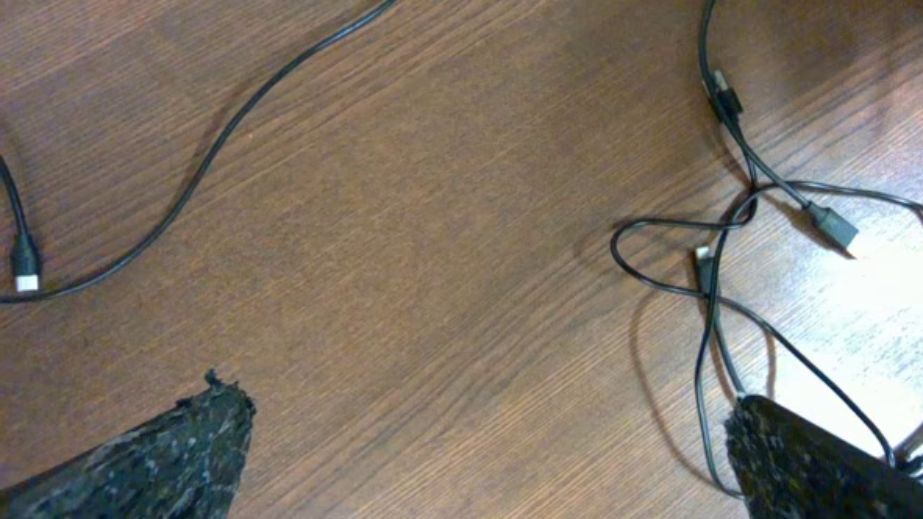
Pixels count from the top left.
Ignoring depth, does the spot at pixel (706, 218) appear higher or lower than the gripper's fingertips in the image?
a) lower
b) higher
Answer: b
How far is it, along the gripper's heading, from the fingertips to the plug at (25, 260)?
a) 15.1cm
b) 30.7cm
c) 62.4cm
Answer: a
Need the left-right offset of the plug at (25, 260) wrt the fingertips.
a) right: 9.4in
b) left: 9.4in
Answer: b
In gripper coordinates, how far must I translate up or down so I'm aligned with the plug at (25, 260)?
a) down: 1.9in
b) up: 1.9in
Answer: a
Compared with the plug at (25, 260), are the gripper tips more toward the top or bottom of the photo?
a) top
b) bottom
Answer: b
